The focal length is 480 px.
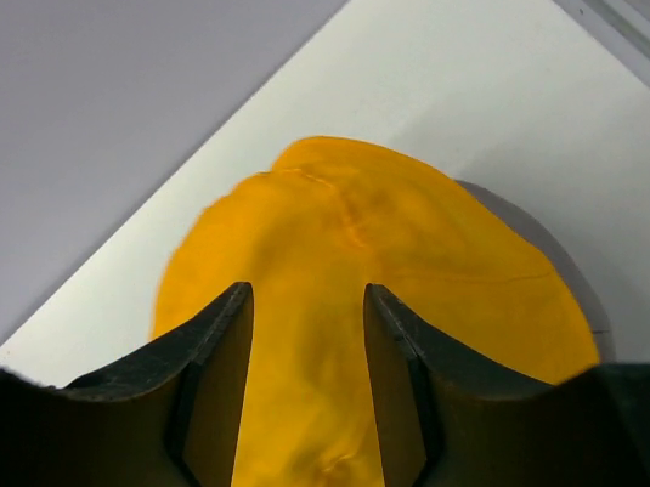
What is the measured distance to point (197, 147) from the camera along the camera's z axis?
665 mm

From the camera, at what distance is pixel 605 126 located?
358 mm

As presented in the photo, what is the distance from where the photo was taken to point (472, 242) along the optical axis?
0.207 meters

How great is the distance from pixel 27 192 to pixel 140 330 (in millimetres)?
241

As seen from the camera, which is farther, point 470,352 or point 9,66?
point 9,66

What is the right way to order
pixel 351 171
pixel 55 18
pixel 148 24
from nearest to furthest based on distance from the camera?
pixel 351 171
pixel 55 18
pixel 148 24

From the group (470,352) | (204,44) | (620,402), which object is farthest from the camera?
(204,44)

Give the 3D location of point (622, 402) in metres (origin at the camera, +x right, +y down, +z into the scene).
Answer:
(0.020, 0.011, 0.033)

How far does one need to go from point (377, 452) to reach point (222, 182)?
0.493m

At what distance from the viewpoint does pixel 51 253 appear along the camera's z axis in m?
0.741

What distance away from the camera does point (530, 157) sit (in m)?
0.386

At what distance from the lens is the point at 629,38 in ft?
1.213

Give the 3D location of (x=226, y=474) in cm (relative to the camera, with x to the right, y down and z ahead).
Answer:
(-2.2, 5.2, 10.8)

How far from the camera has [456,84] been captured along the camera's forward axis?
0.442 metres

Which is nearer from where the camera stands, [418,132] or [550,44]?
[550,44]

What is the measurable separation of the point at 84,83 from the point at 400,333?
0.550m

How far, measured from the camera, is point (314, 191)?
0.194 m

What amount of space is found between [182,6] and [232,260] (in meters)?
0.407

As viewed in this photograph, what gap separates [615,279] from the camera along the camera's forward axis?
1.092ft

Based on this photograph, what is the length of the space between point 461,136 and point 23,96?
46.8 centimetres

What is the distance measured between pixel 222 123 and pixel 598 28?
1.460 feet

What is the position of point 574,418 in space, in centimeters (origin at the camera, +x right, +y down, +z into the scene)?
(1.9, 1.3, 3.8)

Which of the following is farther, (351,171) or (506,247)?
(506,247)
